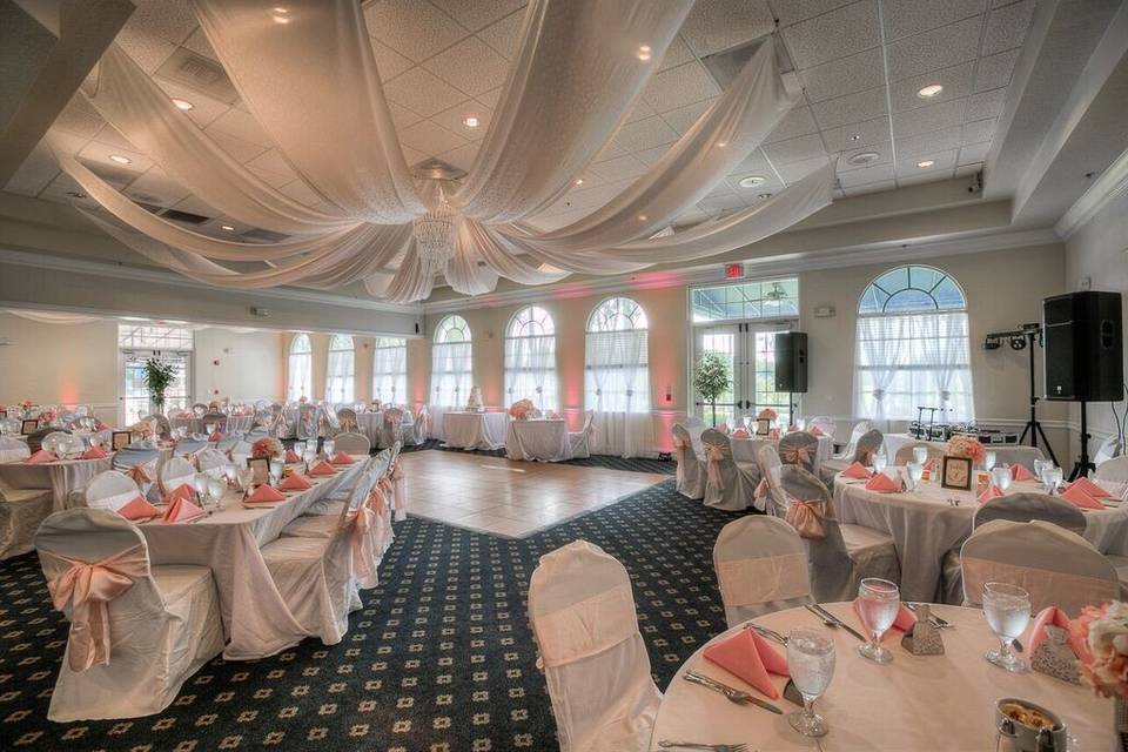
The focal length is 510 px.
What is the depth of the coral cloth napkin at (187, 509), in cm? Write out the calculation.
Endpoints: (164, 512), (207, 512)
Actual size ≈ 23.5 cm
Size in the image = 207 - 164 = 43 px
Distance = focal length × actual size / size in the image = 510 × 23.5 / 43 = 278.7 cm
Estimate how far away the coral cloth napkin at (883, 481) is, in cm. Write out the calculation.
Endpoints: (864, 483), (901, 485)
Actual size ≈ 24.3 cm
Size in the image = √((901 - 864)² + (485 - 483)²) = 37 px
Distance = focal length × actual size / size in the image = 510 × 24.3 / 37 = 334.9 cm
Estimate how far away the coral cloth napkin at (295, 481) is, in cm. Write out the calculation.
Endpoints: (279, 485), (311, 483)
Actual size ≈ 21.9 cm
Size in the image = √((311 - 279)² + (485 - 483)²) = 32 px
Distance = focal length × actual size / size in the image = 510 × 21.9 / 32 = 349.0 cm
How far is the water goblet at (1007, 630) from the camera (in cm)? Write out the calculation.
Endpoints: (1009, 584), (1000, 668)
Actual size ≈ 20.4 cm
Size in the image = √((1009 - 1000)² + (668 - 584)²) = 84 px
Distance = focal length × actual size / size in the image = 510 × 20.4 / 84 = 123.9 cm
